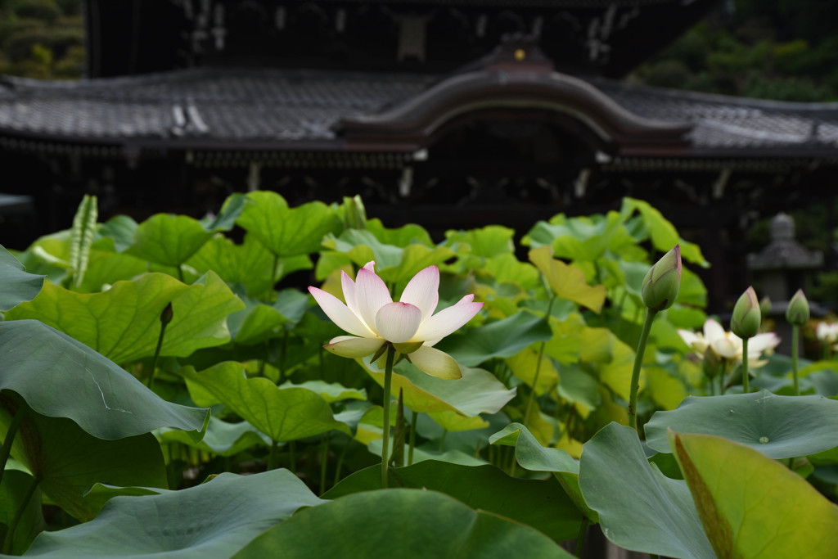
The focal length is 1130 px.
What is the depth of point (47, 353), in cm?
129.7
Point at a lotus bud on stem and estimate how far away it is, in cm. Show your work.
Position in the image: (655, 304)
Endpoints: (628, 424), (675, 245)
Apparent span = √((675 - 628)² + (424 - 245)²) = 185 px
Real span ≈ 23.9 cm
Depth = focal length × real span / apparent span = 1130 × 23.9 / 185 = 146.0 cm
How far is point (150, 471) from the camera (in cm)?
147.1
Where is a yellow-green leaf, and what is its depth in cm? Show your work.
Position in the image: (567, 280)
Endpoints: (529, 250), (601, 307)
Apparent span = √((601 - 529)² + (307 - 250)²) = 92 px
Real span ≈ 16.8 cm
Depth = focal length × real span / apparent span = 1130 × 16.8 / 92 = 206.3 cm
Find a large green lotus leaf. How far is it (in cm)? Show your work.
Position in the image: (479, 493)
Endpoints: (343, 480), (579, 516)
Apparent span = √((579 - 343)² + (516 - 480)²) = 239 px
Real span ≈ 29.1 cm
Depth = focal length × real span / apparent span = 1130 × 29.1 / 239 = 137.6 cm
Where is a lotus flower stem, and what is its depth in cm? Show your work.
Position in the image: (386, 417)
Endpoints: (383, 488), (391, 345)
Apparent span = √((391 - 383)² + (488 - 345)²) = 143 px
Real span ≈ 16.3 cm
Depth = focal length × real span / apparent span = 1130 × 16.3 / 143 = 128.8 cm
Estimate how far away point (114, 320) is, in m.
1.637
